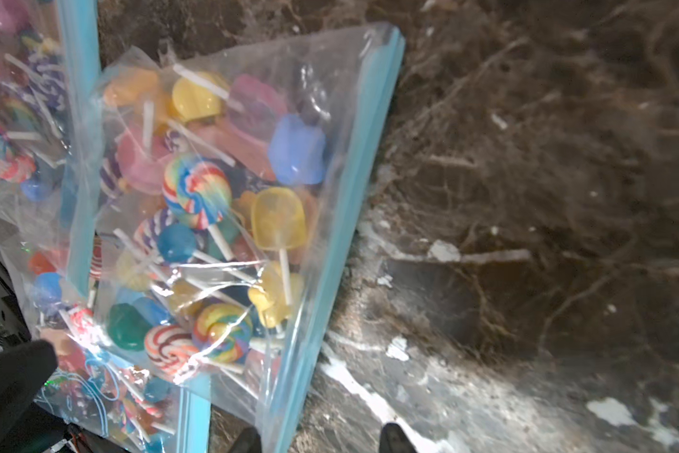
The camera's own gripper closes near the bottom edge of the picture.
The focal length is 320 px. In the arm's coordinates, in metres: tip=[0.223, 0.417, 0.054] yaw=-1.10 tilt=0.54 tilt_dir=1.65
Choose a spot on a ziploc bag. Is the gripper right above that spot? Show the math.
Ziploc bag: pixel (240, 136)
Going straight down, the gripper lands at: (370, 370)
Offset right in the picture ~ -0.044 m
Offset up in the picture ~ 0.083 m
Picture right, in the arm's axes = (cos(yaw), sin(yaw)) = (cos(-1.10), sin(-1.10)) = (0.454, -0.891)
Picture up, in the arm's axes = (-sin(yaw), cos(yaw)) = (0.891, 0.454)
Move = offset right * picture right + offset up * picture up = -0.044 * (0.454, -0.891) + 0.083 * (0.891, 0.454) = (0.054, 0.077) m
Target = tip + move = (0.223, 0.417) + (0.054, 0.077) = (0.277, 0.494) m
Distance to move = sqrt(0.054**2 + 0.077**2) = 0.094 m
Lined up (within 0.02 m)? 0.094 >= 0.02, so no
